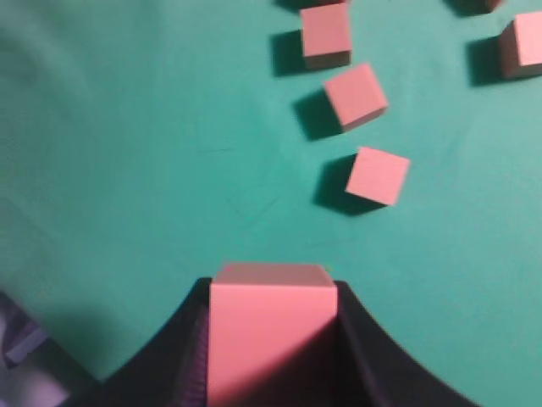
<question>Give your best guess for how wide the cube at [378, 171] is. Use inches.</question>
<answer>1.2 inches</answer>
